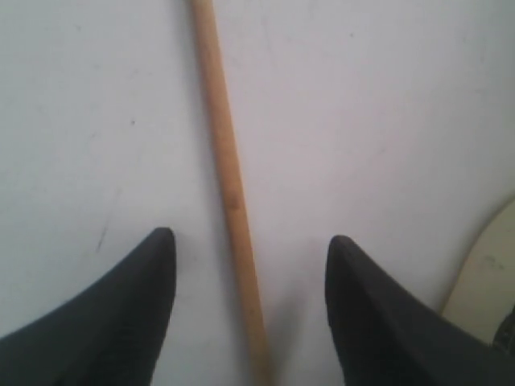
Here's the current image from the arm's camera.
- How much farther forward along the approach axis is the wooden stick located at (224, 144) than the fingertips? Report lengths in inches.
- 0.5 in
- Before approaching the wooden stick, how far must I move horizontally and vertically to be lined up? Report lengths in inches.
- left: 0.4 in and up: 1.6 in
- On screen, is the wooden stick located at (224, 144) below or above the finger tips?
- above
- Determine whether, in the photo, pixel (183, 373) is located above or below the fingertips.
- below
